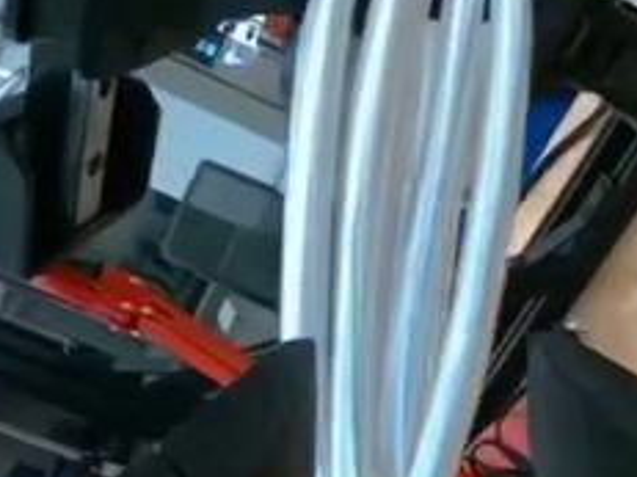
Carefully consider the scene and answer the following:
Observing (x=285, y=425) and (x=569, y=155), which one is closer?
(x=285, y=425)

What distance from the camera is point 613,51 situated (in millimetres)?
546

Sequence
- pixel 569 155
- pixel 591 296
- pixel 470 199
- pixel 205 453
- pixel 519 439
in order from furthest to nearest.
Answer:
pixel 569 155
pixel 591 296
pixel 519 439
pixel 470 199
pixel 205 453

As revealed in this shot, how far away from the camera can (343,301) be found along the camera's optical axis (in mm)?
134

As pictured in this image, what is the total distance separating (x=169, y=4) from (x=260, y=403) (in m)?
0.109

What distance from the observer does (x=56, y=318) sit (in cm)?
64.0

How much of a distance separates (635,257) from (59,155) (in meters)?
0.463

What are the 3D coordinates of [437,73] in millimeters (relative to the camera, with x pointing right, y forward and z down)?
(18, 136, -25)

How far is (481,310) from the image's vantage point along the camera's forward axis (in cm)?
12.9

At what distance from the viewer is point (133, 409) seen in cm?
64.6

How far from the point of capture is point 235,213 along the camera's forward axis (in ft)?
12.274

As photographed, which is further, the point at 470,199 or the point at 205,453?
the point at 470,199

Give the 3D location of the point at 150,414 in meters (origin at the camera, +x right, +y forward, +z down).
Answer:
(-0.121, 0.650, 0.127)

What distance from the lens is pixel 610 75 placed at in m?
0.552

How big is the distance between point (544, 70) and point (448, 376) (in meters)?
0.450

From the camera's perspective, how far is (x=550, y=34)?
1.734ft

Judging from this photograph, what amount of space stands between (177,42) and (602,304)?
467 millimetres

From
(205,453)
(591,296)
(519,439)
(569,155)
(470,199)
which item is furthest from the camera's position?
(569,155)

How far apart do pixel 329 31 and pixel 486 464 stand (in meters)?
0.453

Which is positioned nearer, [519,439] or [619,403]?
[619,403]

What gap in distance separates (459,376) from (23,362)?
0.550 metres

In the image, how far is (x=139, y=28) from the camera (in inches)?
6.79

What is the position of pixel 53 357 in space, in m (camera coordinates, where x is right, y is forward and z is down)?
(-0.186, 0.631, 0.083)
